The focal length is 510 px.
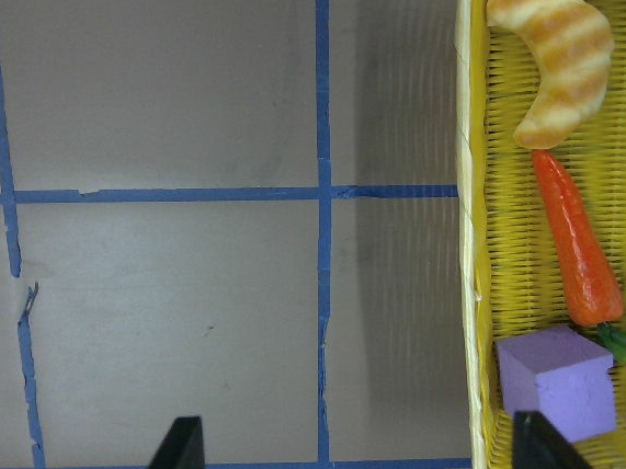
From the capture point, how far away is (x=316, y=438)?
434 mm

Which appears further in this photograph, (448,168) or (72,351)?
(72,351)

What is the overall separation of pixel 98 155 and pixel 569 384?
0.379 m

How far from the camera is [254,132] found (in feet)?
1.265

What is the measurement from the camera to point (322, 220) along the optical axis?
0.399 metres

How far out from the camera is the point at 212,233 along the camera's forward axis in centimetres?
40.0

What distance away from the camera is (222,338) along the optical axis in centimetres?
41.6

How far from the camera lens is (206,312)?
1.351 feet

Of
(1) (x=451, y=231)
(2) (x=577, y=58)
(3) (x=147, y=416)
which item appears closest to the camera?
(2) (x=577, y=58)

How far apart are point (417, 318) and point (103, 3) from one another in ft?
1.099

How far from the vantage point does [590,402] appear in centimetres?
35.1

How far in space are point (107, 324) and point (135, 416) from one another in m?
0.084

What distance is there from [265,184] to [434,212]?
0.133m

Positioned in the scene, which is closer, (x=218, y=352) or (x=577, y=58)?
(x=577, y=58)

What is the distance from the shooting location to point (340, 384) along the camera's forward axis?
0.424 metres

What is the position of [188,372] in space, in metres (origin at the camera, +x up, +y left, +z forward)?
(-0.114, 0.104, 0.421)

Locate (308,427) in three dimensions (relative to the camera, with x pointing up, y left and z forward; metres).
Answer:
(-0.165, 0.004, 0.432)

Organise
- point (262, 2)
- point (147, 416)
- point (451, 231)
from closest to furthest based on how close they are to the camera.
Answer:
point (262, 2), point (451, 231), point (147, 416)

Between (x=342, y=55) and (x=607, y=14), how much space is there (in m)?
0.193

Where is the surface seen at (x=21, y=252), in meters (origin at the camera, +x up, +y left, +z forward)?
(-0.014, 0.230, 0.402)

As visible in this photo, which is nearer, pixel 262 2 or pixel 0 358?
pixel 262 2

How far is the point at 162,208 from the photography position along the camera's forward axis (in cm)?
39.6

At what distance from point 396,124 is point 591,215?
0.547ft
